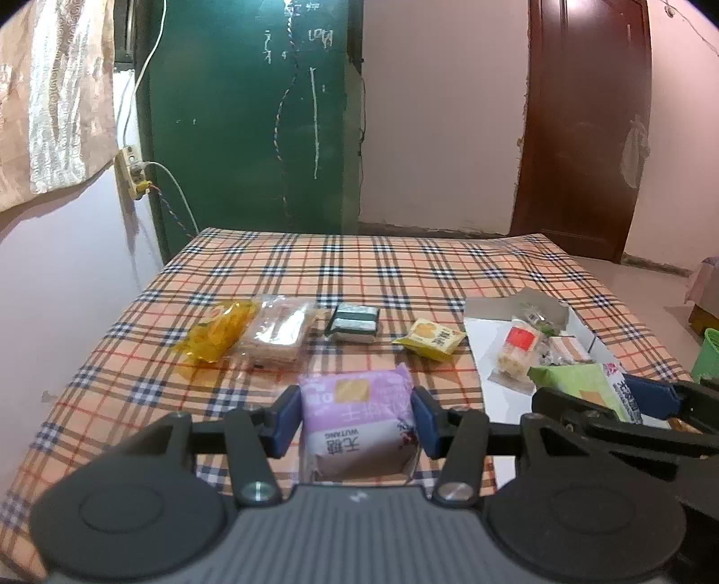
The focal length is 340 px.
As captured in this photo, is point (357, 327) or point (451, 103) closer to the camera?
point (357, 327)

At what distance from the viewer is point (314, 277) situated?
0.544 meters

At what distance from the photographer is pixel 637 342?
39.3 cm

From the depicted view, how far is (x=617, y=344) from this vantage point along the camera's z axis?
40.0cm

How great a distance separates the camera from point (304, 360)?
0.374 meters

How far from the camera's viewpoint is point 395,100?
4.439 feet

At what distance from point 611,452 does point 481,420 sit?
0.044m

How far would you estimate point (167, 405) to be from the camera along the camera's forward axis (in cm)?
29.8

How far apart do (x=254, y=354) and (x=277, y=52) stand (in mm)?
761

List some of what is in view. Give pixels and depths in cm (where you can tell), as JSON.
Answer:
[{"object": "plaid cloth", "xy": [360, 270], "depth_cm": 57.0}, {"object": "dark green pack", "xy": [353, 321], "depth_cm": 40.1}, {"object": "purple biscuit packet", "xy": [355, 422], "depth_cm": 12.7}, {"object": "small yellow snack", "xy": [429, 337], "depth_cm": 38.1}, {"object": "clear cake pack", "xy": [279, 330]}, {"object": "yellow packet", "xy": [218, 330], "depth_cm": 34.6}]

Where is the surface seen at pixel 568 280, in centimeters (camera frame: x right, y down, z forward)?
(41.9, -6.6, 57.1)

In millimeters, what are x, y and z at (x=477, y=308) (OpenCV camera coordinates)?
(169, -6, 457)

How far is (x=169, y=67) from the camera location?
633 millimetres

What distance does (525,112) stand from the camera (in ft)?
4.398

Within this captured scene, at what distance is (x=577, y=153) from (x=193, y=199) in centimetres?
188.1

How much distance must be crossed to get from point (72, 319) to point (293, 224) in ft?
2.110

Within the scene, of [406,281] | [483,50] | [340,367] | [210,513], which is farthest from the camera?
[483,50]

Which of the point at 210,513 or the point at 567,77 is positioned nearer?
the point at 210,513
